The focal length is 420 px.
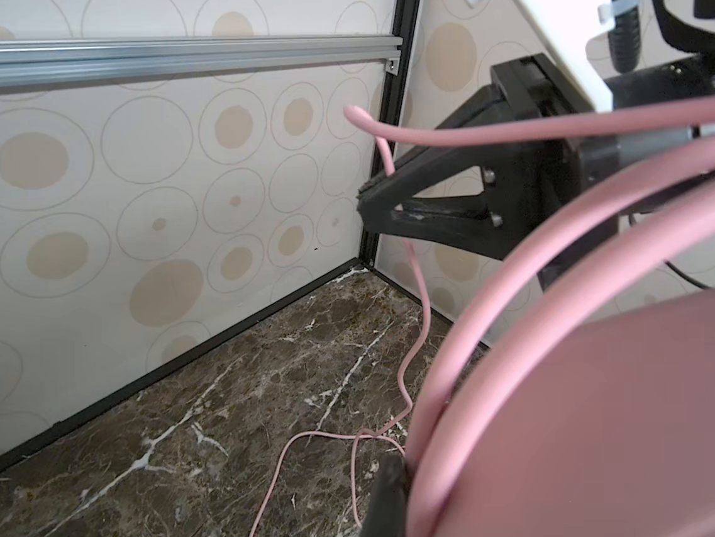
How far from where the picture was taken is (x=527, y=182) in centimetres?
16.2

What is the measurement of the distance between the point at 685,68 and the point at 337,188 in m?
0.710

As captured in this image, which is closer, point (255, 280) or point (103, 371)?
point (103, 371)

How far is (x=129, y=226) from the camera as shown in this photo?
581mm

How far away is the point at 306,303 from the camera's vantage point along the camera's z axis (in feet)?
2.720

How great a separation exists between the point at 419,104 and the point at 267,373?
20.35 inches

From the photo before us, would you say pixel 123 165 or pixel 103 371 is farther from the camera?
pixel 103 371

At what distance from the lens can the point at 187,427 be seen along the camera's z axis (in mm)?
623

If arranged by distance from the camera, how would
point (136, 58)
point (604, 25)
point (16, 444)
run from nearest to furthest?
point (604, 25)
point (136, 58)
point (16, 444)

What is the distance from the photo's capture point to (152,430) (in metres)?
0.616

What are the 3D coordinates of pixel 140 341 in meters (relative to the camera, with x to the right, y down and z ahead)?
(-0.310, 0.096, 0.680)

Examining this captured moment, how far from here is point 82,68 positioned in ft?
1.413

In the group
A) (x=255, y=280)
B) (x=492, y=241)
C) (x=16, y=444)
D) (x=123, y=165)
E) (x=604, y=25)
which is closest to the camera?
(x=604, y=25)

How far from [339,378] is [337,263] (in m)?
0.306

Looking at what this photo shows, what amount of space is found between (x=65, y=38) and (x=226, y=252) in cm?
34.4

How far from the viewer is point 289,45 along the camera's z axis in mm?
578

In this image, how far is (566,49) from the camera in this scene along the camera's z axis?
13.1 cm

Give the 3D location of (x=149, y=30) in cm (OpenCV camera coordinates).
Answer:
(-22.1, -24.3, 47.8)

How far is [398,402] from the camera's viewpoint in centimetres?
67.8

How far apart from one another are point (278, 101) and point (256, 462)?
18.55 inches

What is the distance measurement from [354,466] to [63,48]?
21.41 inches

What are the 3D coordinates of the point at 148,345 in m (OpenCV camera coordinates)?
(-0.305, 0.104, 0.695)

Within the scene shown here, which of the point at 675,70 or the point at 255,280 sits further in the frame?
the point at 255,280
